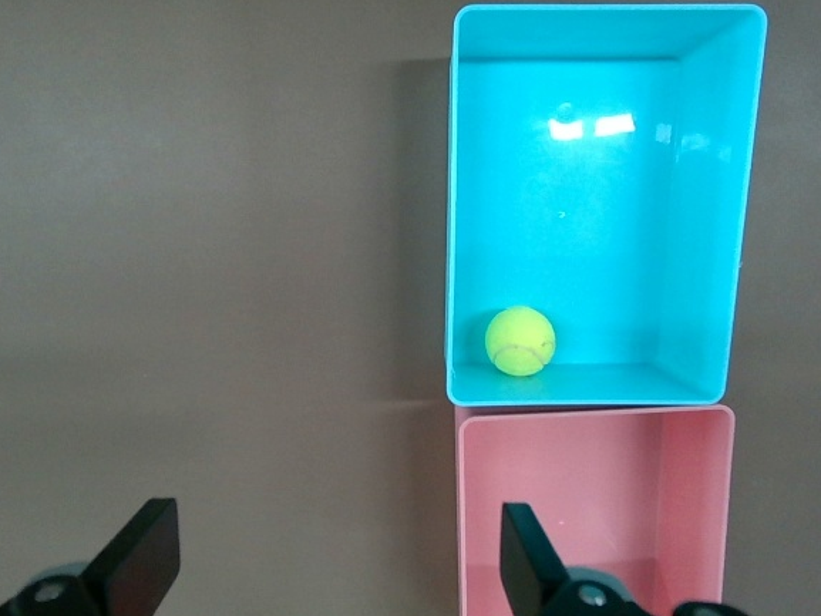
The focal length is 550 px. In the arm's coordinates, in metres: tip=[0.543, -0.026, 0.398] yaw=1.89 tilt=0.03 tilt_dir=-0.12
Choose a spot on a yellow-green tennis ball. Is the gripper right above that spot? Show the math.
Yellow-green tennis ball: at (521, 344)
Where the gripper would land: (371, 316)
Offset right in the image ≈ 0.136 m
Offset up in the image ≈ -0.019 m
Image right, in the arm's axes = (cos(yaw), sin(yaw)) = (cos(1.89), sin(1.89)) = (-0.314, 0.949)
Image up, in the arm's axes = (-sin(yaw), cos(yaw)) = (-0.949, -0.314)
Move = offset right * image right + offset up * image up = 0.136 * (-0.314, 0.949) + (-0.019) * (-0.949, -0.314) = (-0.025, 0.135) m
Goal = tip + move = (0.543, -0.026) + (-0.025, 0.135) = (0.518, 0.109) m
Distance to move = sqrt((-0.025)^2 + 0.135^2) = 0.137 m
Lined up (within 0.02 m)? 0.137 >= 0.02, so no
